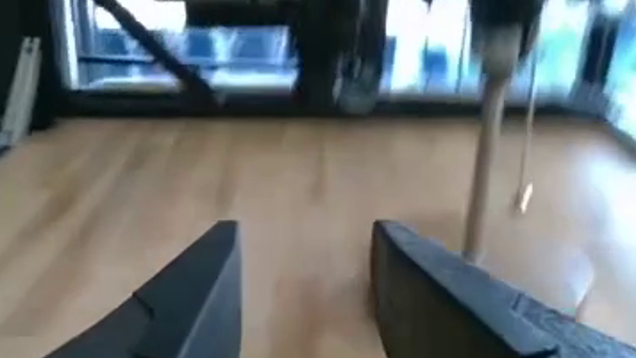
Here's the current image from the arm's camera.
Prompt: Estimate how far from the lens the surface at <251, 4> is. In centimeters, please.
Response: 57.7 cm

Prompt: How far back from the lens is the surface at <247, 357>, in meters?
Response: 0.345 m

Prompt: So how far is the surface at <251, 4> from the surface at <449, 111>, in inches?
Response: 12.7 in

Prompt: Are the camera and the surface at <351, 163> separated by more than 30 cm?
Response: yes

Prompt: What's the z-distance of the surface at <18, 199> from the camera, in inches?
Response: 20.2 in

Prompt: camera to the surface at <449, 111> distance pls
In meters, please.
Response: 0.774 m

